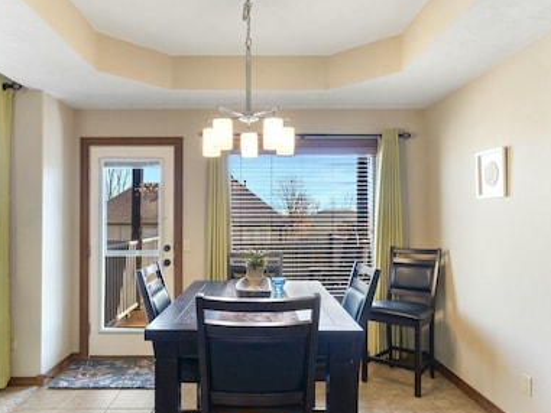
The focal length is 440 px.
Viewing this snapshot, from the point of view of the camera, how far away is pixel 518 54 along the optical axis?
2.87 m

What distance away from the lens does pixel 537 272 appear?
2.69 m

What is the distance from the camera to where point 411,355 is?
4.20 meters

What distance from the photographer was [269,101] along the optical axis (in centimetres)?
404

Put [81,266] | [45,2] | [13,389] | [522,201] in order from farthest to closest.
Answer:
[81,266], [13,389], [522,201], [45,2]

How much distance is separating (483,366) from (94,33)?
375 cm

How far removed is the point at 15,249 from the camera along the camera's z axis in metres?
3.55

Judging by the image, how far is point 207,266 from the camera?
165 inches

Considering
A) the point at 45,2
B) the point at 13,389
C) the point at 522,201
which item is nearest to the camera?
the point at 45,2

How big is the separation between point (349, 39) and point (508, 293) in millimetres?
2149

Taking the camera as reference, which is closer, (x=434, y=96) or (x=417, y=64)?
(x=417, y=64)

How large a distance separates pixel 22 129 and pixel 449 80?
3491mm

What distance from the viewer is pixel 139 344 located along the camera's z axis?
4.18 meters

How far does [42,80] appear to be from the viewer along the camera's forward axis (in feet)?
11.0

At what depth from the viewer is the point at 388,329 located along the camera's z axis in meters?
4.05

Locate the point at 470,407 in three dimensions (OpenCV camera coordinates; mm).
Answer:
(1430, 1485, 3244)

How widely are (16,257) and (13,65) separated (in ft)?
5.08

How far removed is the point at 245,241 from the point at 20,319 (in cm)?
206

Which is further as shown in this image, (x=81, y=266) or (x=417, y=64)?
(x=81, y=266)

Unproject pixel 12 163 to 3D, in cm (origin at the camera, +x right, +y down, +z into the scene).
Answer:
(-220, -35, 356)

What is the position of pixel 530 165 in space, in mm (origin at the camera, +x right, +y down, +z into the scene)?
(1579, -255, 2775)

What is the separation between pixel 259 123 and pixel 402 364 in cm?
254

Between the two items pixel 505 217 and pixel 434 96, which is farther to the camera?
pixel 434 96
